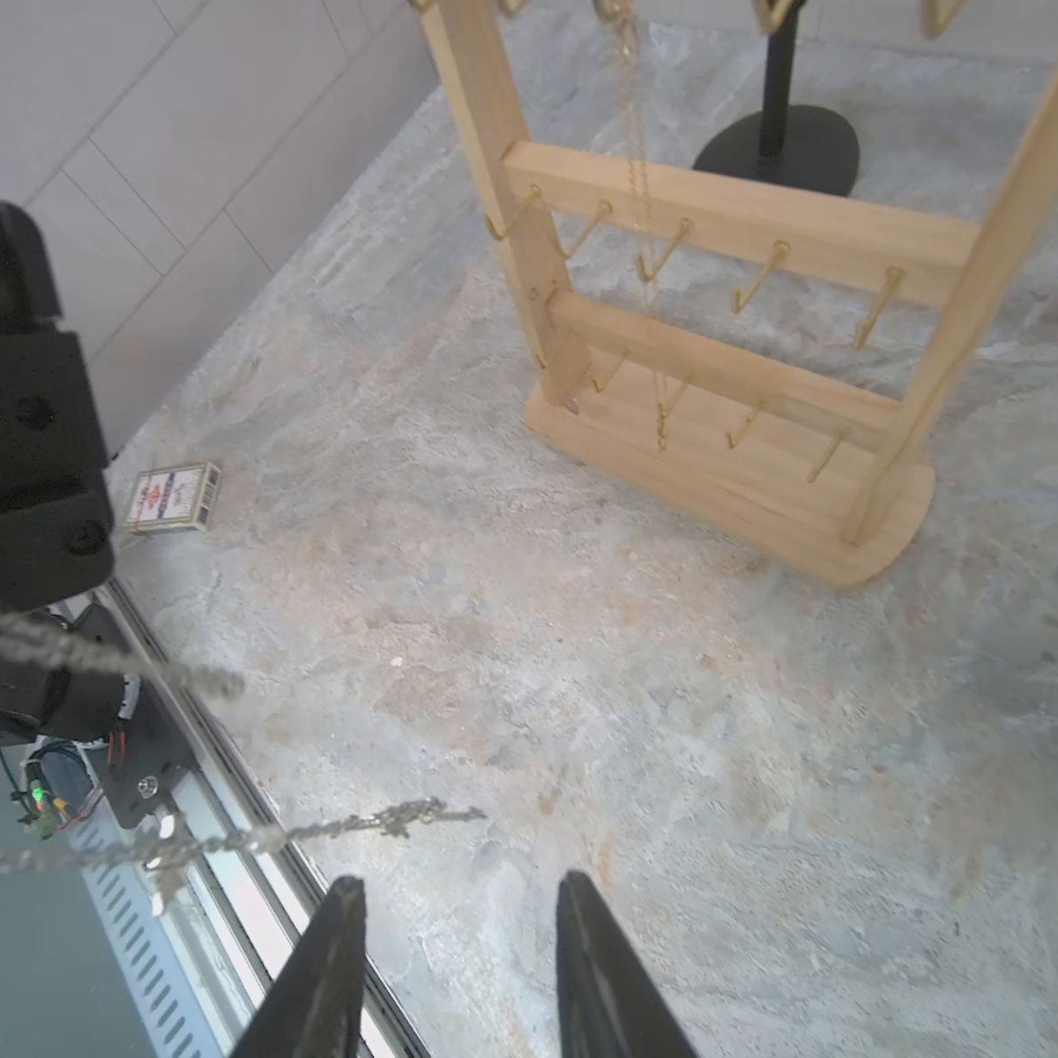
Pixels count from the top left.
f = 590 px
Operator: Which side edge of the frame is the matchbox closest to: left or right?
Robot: Left.
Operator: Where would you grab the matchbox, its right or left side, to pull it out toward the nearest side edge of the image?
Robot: Left.
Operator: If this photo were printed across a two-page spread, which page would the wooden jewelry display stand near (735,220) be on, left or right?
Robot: Right.
